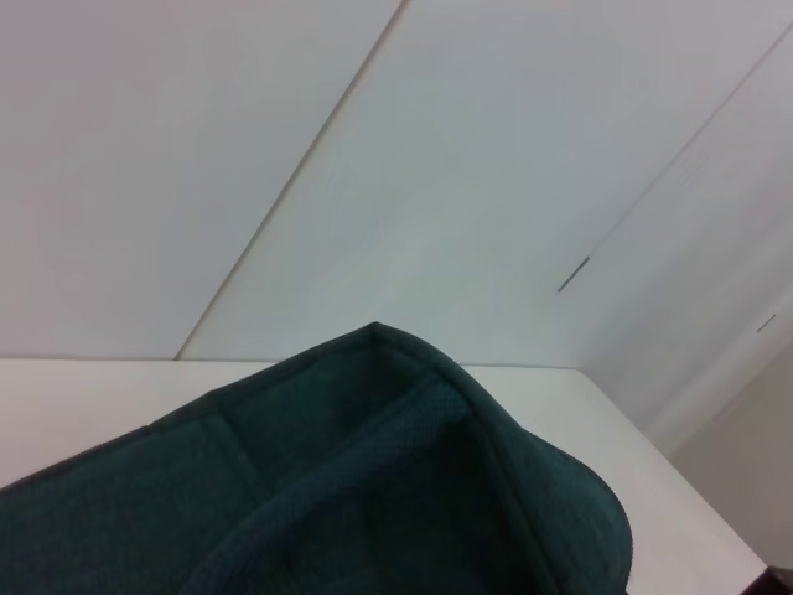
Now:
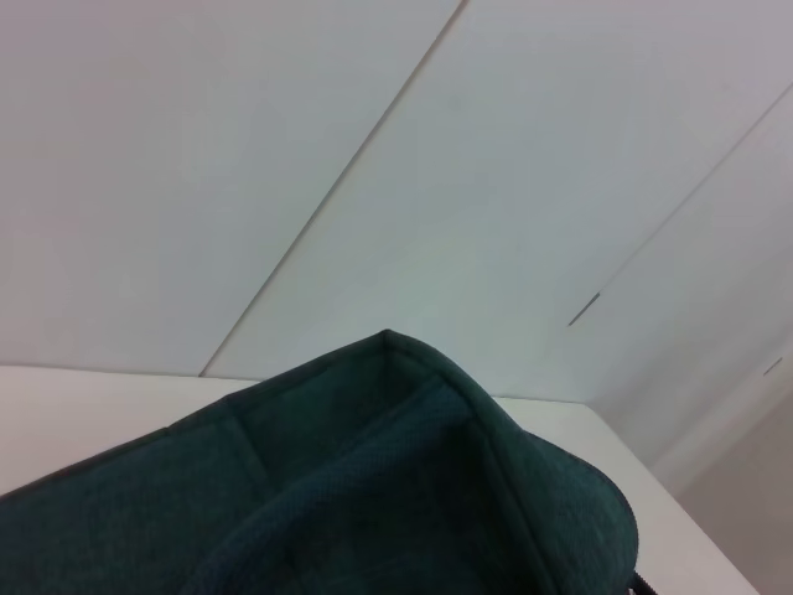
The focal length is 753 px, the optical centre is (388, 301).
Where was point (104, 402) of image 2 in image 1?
[73, 392]
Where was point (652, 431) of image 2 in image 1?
[645, 393]
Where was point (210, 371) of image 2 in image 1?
[185, 354]
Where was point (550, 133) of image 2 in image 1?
[532, 93]
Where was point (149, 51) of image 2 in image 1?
[92, 18]
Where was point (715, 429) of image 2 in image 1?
[708, 387]
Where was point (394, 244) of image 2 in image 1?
[372, 216]
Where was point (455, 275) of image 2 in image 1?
[438, 246]
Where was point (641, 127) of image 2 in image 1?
[626, 83]
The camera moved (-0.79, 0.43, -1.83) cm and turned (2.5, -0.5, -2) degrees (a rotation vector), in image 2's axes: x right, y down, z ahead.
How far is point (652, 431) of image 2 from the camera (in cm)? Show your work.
Same point in image 1: (645, 393)
Lens distortion: small
Corrected for the turn = (645, 393) rotated by (-2.5, 0.5, 2) degrees = (650, 436)
Parallax in y = 436 − 431 = 5 px, too small to triangulate
Estimated depth ≈ 118.8 cm
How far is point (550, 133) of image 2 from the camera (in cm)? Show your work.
Same point in image 1: (532, 93)
Lens distortion: small
Corrected for the turn = (532, 93) rotated by (-2.5, 0.5, 2) degrees = (544, 133)
Parallax in x = 544 − 550 = -6 px, too small to triangulate
Estimated depth ≈ 49.8 cm
